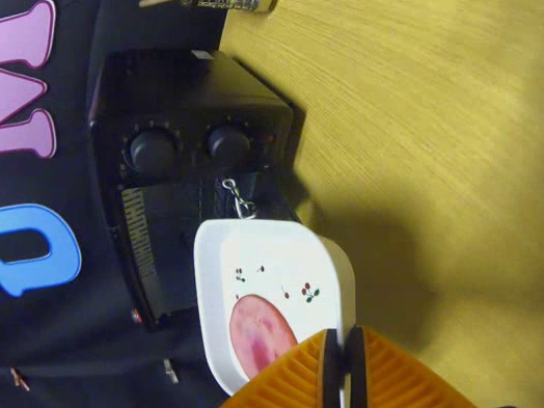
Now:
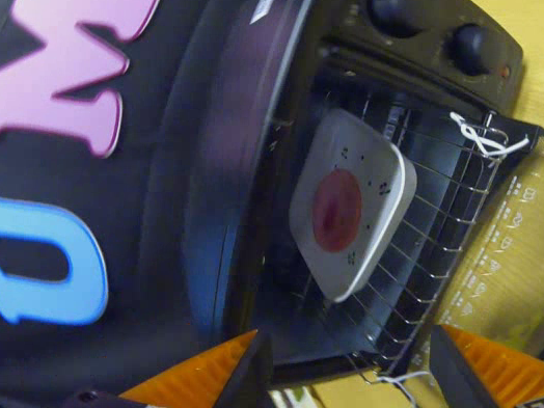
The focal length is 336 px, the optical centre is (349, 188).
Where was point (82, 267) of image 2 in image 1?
[58, 241]
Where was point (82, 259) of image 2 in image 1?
[56, 235]
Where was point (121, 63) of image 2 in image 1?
[41, 86]
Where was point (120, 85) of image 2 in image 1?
[45, 102]
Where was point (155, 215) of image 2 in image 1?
[99, 192]
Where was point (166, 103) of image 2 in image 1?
[84, 106]
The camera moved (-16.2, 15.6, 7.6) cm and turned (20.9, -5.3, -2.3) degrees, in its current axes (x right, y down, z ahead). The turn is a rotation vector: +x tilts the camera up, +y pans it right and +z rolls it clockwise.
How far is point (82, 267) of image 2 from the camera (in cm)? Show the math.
Same point in image 1: (58, 241)
Lens distortion: too large to triangulate
Depth ≈ 45.8 cm
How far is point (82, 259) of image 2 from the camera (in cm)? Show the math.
Same point in image 1: (56, 235)
Lens distortion: too large to triangulate
Depth ≈ 45.7 cm
